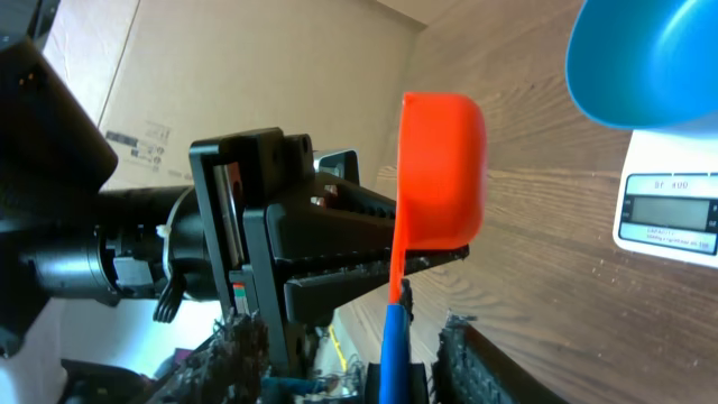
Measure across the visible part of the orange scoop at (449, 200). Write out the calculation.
Real size ≈ 3.0 cm
Edge pixels: (397, 197), (483, 203)
Size in pixels = √((483 - 397)² + (203 - 197)²) = 86 px
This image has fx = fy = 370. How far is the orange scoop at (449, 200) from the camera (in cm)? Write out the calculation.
Distance from the camera = focal length × real size / size in pixels = 370 × 3.0 / 86 = 12.9 cm
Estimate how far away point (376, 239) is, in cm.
14.3
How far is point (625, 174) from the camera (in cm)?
30.7
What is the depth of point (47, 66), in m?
0.14
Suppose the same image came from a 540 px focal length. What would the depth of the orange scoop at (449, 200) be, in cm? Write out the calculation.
Distance from the camera = focal length × real size / size in pixels = 540 × 3.0 / 86 = 18.8 cm
